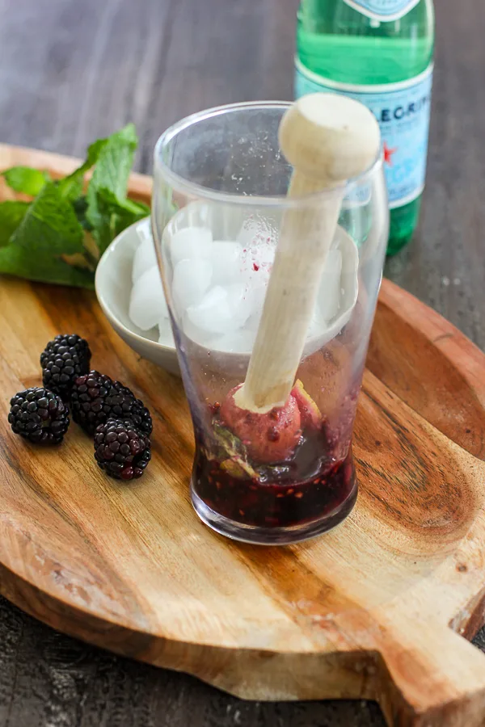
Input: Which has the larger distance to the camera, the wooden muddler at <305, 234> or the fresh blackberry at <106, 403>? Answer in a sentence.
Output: Comparing the wooden muddler at <305, 234> with the fresh blackberry at <106, 403>, the object at greater depth is the fresh blackberry.
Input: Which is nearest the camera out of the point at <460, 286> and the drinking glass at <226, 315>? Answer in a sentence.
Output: For the point at <460, 286> versus the drinking glass at <226, 315>, closer to the camera is the drinking glass at <226, 315>.
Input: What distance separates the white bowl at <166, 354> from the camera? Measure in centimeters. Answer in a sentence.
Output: The estimated depth of the white bowl at <166, 354> from the camera is 61.5 cm.
